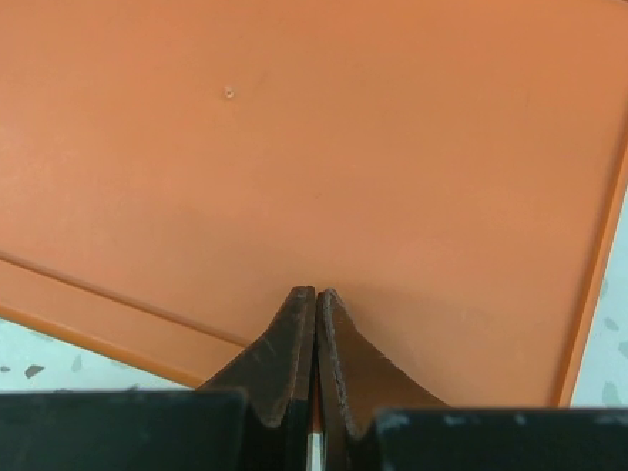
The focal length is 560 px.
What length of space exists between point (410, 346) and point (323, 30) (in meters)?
0.095

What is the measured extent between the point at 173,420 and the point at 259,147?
0.434ft

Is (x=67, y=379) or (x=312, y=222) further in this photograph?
(x=67, y=379)

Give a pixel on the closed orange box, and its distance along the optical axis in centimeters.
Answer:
(282, 111), 16.1 centimeters

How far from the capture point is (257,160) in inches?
6.27

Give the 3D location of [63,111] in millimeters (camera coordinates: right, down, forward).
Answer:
(-73, -36, 162)

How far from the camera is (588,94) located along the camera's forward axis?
0.160 m

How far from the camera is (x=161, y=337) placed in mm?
150

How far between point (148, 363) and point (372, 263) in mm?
66

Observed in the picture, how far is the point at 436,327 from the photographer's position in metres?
0.150

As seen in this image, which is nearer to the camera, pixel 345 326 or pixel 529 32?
pixel 345 326

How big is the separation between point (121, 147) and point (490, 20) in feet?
0.374

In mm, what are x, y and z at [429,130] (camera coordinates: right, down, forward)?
(33, -30, 159)

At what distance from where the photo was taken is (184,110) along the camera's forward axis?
162 millimetres

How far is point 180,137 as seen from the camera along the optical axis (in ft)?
0.528

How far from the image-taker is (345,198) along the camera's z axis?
15.7 centimetres

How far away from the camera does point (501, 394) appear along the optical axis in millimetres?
147
